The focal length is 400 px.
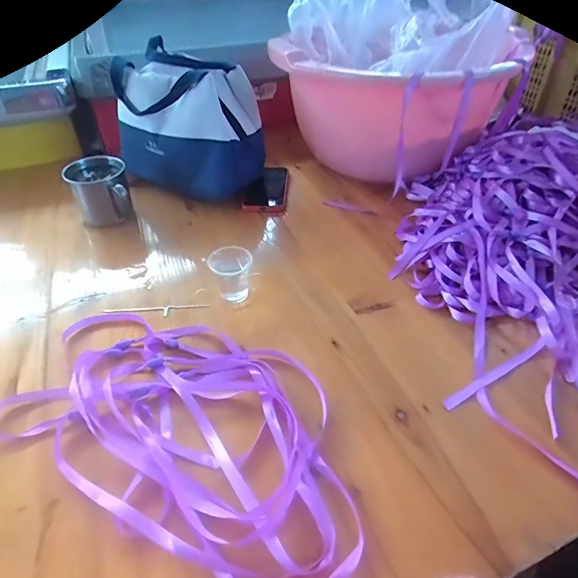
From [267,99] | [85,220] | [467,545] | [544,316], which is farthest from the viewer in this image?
[267,99]

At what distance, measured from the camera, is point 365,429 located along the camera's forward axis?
36.4cm

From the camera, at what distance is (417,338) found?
1.450ft

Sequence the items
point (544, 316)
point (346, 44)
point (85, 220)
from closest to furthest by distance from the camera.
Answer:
1. point (544, 316)
2. point (85, 220)
3. point (346, 44)

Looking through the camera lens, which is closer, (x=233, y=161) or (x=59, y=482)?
(x=59, y=482)

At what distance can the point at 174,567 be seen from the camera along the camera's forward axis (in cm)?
28.3

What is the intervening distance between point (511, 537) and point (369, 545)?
10.7 centimetres

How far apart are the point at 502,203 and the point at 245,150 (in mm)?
375

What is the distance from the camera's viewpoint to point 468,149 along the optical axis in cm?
61.6

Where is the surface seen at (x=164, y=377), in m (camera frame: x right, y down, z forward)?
(-0.122, 0.087, 0.396)

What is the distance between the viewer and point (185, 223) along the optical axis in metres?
0.622

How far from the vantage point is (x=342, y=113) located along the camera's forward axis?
2.037ft

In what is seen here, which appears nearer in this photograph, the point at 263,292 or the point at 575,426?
the point at 575,426

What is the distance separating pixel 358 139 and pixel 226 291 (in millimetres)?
338

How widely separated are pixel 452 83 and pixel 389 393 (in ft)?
1.328

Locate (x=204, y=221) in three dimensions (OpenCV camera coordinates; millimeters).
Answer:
(-130, -103, 618)

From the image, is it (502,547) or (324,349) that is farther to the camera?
(324,349)

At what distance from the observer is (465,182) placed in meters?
0.580

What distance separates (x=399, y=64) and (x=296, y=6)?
0.279m

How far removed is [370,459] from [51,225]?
565 mm

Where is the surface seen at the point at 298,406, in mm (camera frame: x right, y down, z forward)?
(8, 109, 378)

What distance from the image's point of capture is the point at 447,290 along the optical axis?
0.477m

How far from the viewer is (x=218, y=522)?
30.0 centimetres
